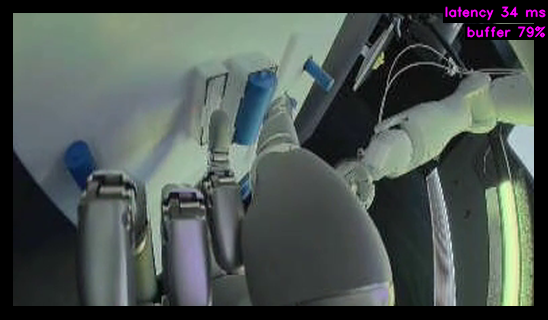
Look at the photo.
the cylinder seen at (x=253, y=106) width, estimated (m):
0.021
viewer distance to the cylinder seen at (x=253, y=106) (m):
0.145
